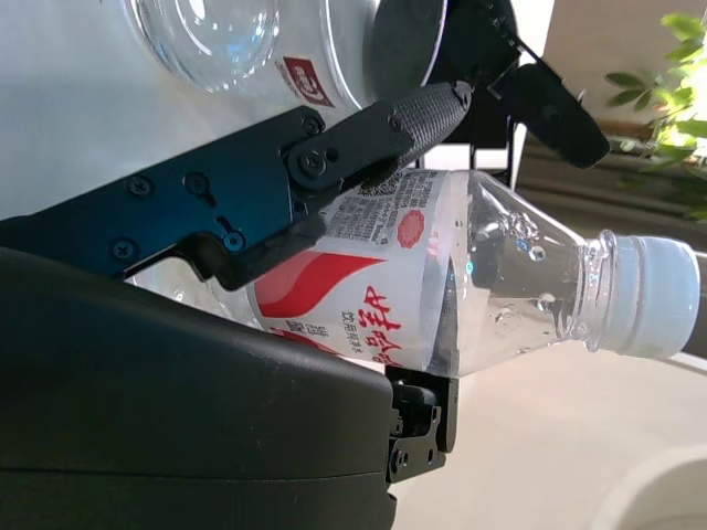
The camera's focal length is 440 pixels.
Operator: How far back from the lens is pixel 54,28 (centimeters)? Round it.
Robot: 12 centimeters
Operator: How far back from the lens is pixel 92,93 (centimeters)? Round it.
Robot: 13 centimeters
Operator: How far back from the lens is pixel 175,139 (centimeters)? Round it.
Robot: 16 centimeters
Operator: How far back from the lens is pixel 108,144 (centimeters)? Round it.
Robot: 14 centimeters
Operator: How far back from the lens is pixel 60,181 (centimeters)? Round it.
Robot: 13 centimeters
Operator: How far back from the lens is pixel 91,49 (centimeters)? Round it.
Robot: 13 centimeters
